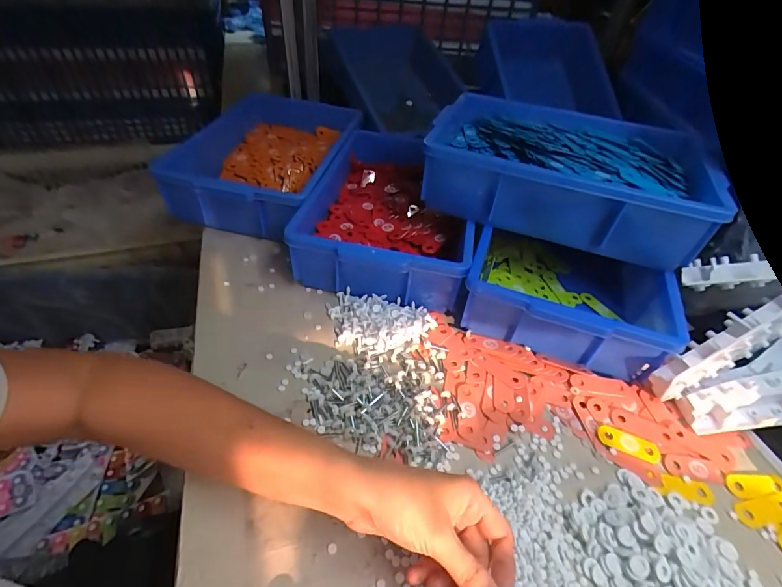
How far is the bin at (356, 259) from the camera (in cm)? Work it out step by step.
Edge pixels: (284, 231), (475, 231)
True span ≈ 30.7 cm
Span in the image = 475 - 284 = 191 px
Focal length ≈ 390 px
Depth = focal length · true span / span in the image = 390 · 30.7 / 191 = 62.7 cm
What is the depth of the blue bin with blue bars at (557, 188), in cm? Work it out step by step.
Edge pixels: (423, 138), (733, 216)
True span ≈ 46.8 cm
Span in the image = √((733 - 423)² + (216 - 138)²) = 320 px
Depth = focal length · true span / span in the image = 390 · 46.8 / 320 = 57.0 cm
